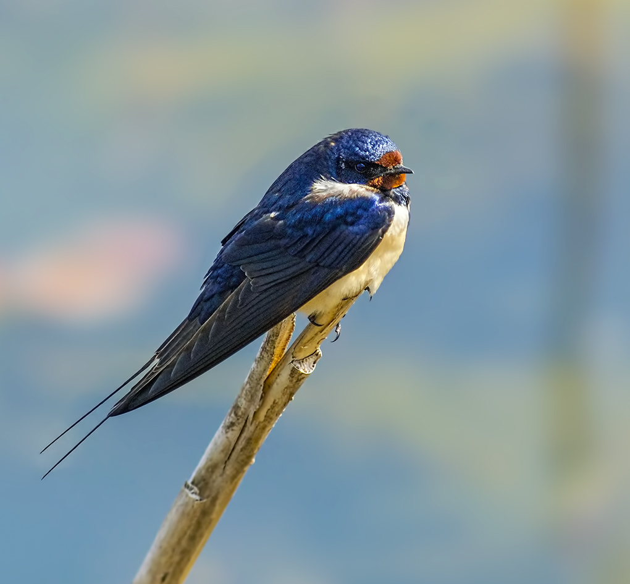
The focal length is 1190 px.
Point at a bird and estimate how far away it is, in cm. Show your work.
Pixel: (286, 259)
Opposite edges: (44, 476), (399, 156)
Apparent size = sqrt((399 - 44)^2 + (476 - 156)^2) = 478 px
Real size: about 17.0 cm
Depth = focal length * real size / apparent size = 1190 * 17.0 / 478 = 42.3 cm
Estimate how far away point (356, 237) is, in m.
0.420
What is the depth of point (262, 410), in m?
0.409
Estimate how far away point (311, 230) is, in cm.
42.3
